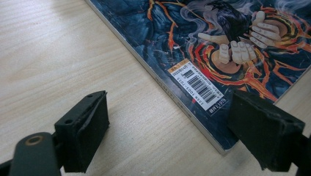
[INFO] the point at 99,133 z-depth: 8 centimetres
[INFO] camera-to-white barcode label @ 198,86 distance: 11 centimetres
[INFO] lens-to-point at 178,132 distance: 10 centimetres
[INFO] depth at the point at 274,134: 6 centimetres
